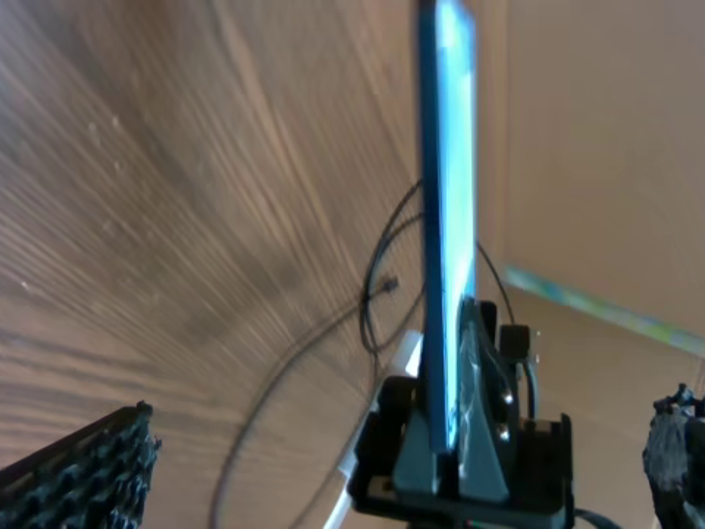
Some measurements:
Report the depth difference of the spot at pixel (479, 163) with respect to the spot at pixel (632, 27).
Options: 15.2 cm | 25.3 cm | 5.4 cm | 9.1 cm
15.2 cm

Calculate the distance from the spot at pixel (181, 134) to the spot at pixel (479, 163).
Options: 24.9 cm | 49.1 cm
49.1 cm

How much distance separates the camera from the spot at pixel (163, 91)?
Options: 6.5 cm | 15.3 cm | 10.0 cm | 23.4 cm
23.4 cm

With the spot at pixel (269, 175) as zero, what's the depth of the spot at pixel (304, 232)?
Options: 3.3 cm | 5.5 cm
5.5 cm

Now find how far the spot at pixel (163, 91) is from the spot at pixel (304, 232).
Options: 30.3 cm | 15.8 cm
15.8 cm

